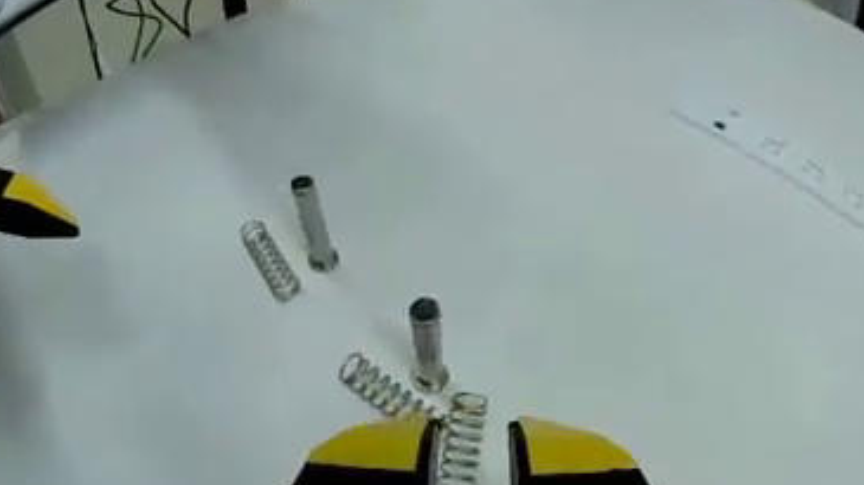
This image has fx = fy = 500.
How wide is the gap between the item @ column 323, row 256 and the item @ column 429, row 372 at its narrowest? 7 centimetres.
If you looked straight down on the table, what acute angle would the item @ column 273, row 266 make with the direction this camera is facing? 35 degrees.
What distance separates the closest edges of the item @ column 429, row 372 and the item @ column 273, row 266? 7 centimetres.
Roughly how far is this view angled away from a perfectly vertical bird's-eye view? 42 degrees.
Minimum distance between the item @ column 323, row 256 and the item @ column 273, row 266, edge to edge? 1 centimetre.
